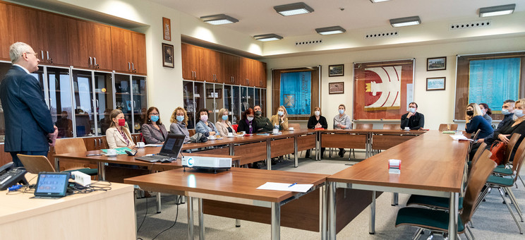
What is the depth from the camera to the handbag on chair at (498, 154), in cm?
403.1
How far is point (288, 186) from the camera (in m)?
1.76
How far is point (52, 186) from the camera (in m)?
1.45
